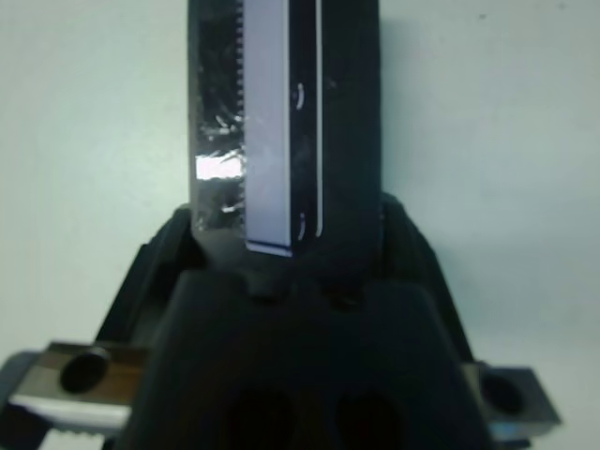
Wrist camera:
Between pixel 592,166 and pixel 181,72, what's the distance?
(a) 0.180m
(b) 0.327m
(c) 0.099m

a

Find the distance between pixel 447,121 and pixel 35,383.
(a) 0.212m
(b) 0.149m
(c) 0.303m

b

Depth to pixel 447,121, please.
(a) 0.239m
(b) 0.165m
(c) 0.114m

c

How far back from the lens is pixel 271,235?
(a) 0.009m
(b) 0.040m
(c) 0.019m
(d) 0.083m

d

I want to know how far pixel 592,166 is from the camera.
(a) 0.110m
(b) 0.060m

a

